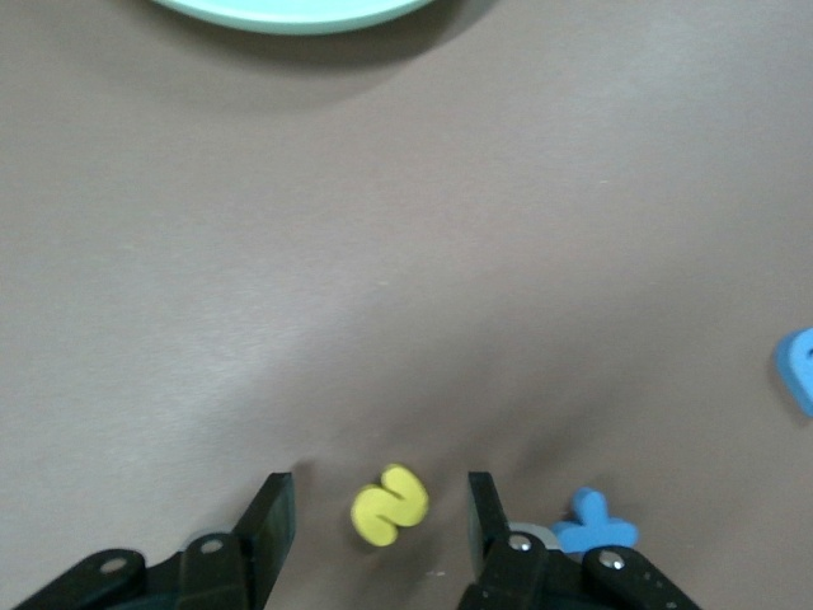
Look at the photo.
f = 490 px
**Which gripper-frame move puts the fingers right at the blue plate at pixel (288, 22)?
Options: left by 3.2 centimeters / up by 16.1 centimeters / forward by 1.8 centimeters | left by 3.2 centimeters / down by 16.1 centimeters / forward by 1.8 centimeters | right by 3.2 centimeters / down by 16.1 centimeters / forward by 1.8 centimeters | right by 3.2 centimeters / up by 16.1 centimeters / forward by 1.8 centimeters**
left by 3.2 centimeters / up by 16.1 centimeters / forward by 1.8 centimeters

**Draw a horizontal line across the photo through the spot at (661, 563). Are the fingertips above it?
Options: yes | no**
yes

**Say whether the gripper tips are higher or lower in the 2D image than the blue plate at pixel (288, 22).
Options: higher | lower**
lower

